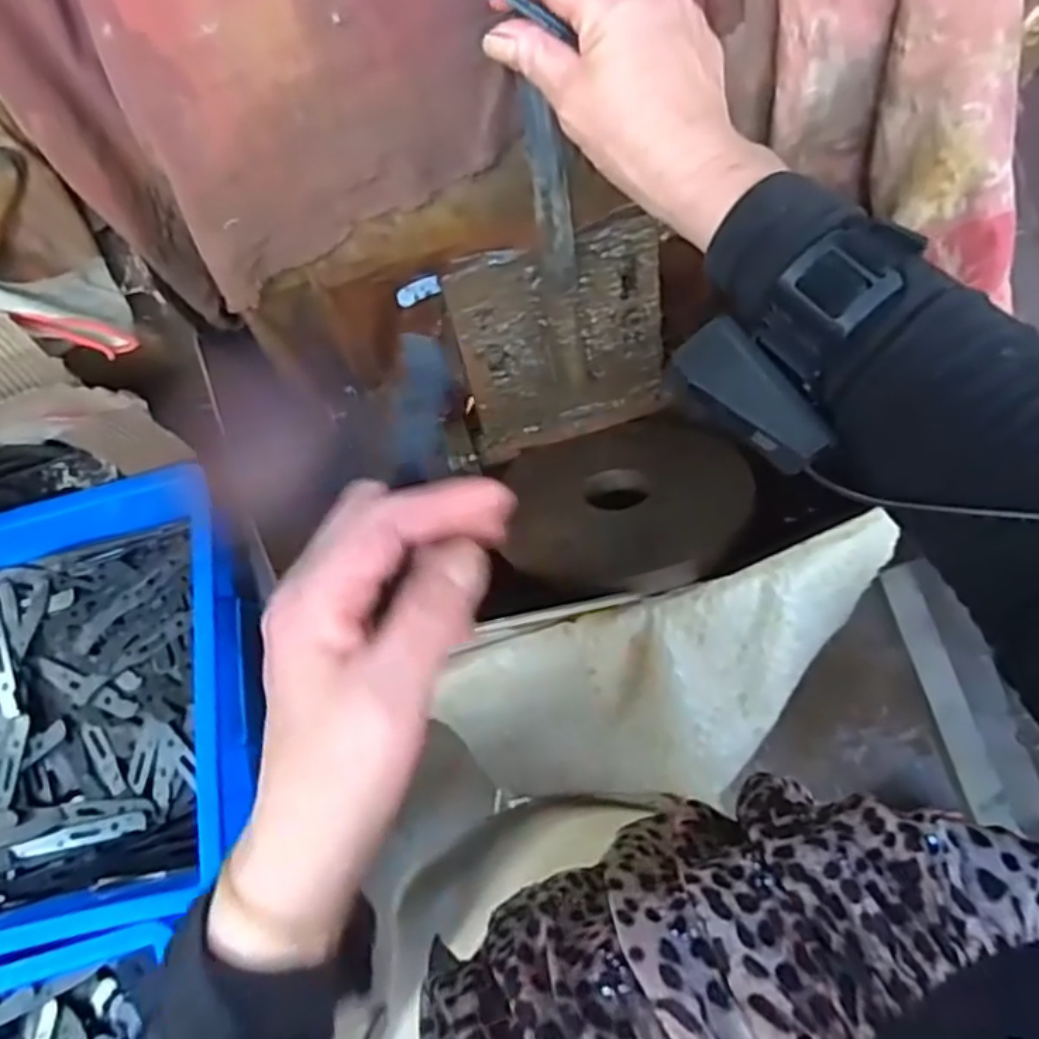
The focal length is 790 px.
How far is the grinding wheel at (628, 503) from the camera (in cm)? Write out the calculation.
Endpoints: (501, 551), (754, 478)
True span ≈ 19.8 cm
Apparent span = √((754 − 501)² + (551 − 478)²) = 263 px
Depth = focal length × true span / apparent span = 790 × 19.8 / 263 = 59.5 cm
